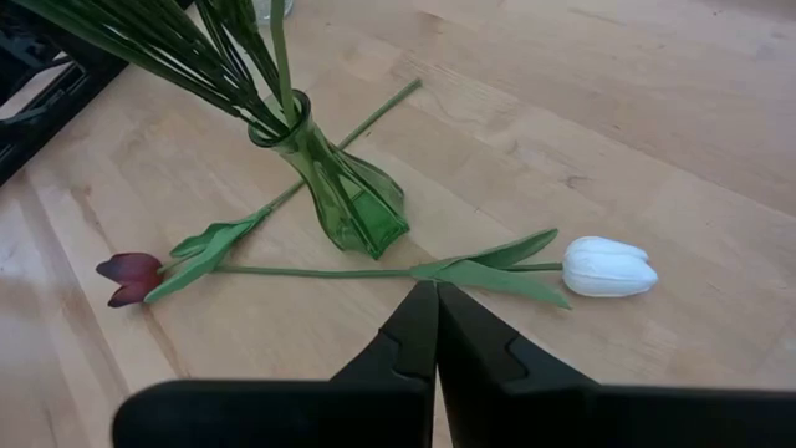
The width across the white tulip at 608,266 works out to 0.032 m.
From the viewpoint of this photo, the white tulip at 608,266 is 0.216 m away.
Depth comparison of the dark red tulip at 128,276 and the green vase: the farther is the dark red tulip.
